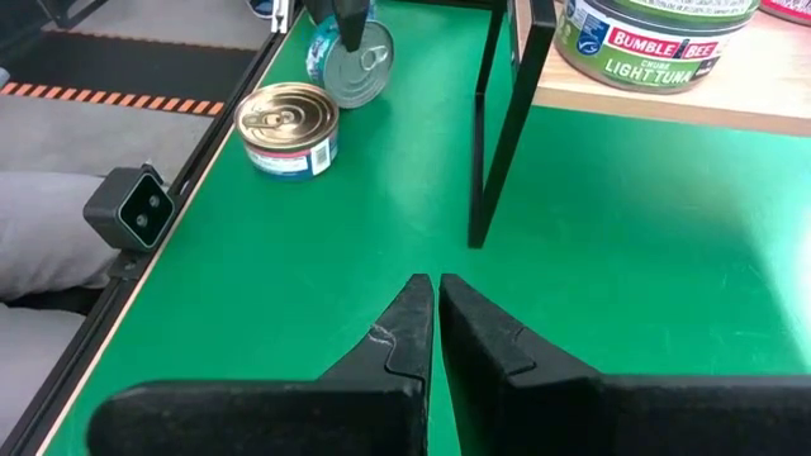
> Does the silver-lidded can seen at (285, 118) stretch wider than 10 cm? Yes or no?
no
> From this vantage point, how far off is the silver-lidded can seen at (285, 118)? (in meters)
0.347 m or so.
